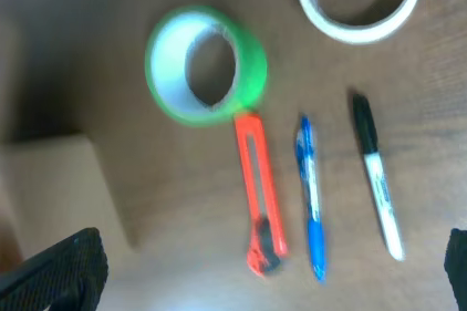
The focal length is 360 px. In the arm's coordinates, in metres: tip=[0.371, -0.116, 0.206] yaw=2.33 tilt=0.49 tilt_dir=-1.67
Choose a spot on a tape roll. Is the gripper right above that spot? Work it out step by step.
Tape roll: pixel (189, 23)
Spot straight below the gripper: (365, 143)
Offset right in the image ~ -0.138 m
Offset up in the image ~ 0.096 m
Image right, in the arm's axes = (cos(yaw), sin(yaw)) = (cos(2.33), sin(2.33)) = (-0.688, 0.725)
Image up, in the arm's axes = (-sin(yaw), cos(yaw)) = (-0.725, -0.688)
Move = offset right * image right + offset up * image up = -0.138 * (-0.688, 0.725) + 0.096 * (-0.725, -0.688) = (0.025, -0.166) m
Goal = tip + move = (0.371, -0.116) + (0.025, -0.166) = (0.396, -0.282) m
Distance to move = sqrt(0.025**2 + (-0.166)**2) = 0.168 m
Lined up (within 0.02 m)? 0.168 >= 0.02, so no
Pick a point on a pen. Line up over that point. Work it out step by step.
Pen: pixel (364, 125)
Spot straight below the gripper: (365, 143)
Offset right in the image ~ -0.001 m
Offset up in the image ~ 0.015 m
Image right, in the arm's axes = (cos(yaw), sin(yaw)) = (cos(2.33), sin(2.33)) = (-0.688, 0.725)
Image up, in the arm's axes = (-sin(yaw), cos(yaw)) = (-0.725, -0.688)
Move = offset right * image right + offset up * image up = -0.001 * (-0.688, 0.725) + 0.015 * (-0.725, -0.688) = (-0.010, -0.011) m
Goal = tip + move = (0.371, -0.116) + (-0.010, -0.011) = (0.361, -0.127) m
Distance to move = sqrt((-0.010)**2 + (-0.011)**2) = 0.015 m
Lined up already (within 0.02 m)? 0.015 < 0.02, so yes
